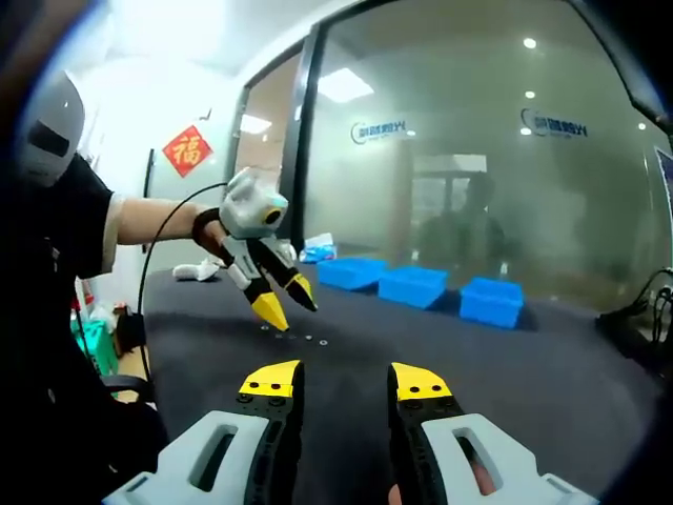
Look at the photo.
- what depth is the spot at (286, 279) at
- 29.9 centimetres
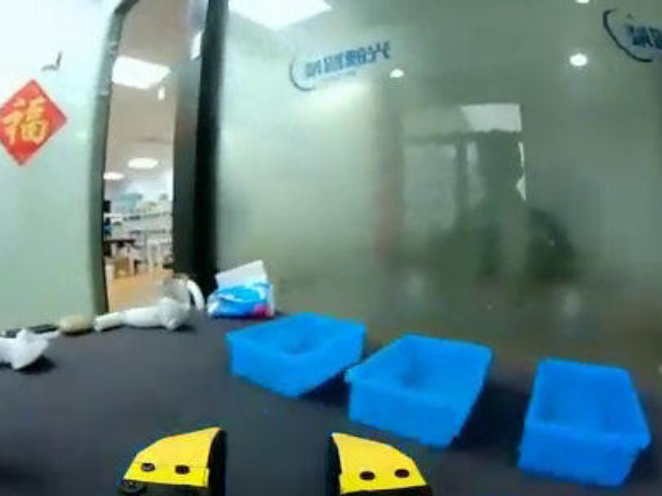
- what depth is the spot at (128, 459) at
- 21.1 centimetres
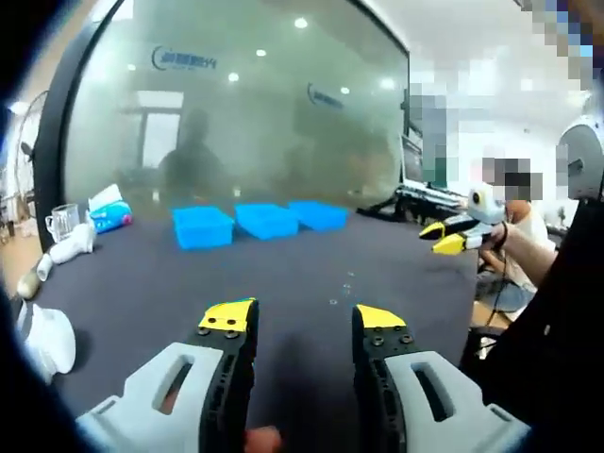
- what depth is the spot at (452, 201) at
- 69.1 centimetres
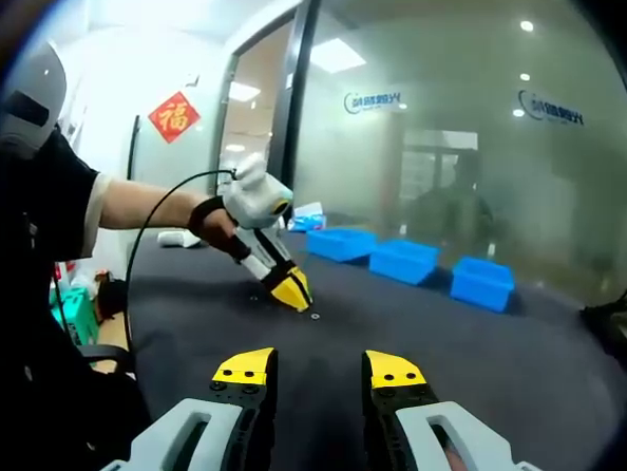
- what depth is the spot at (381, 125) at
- 68.5 centimetres
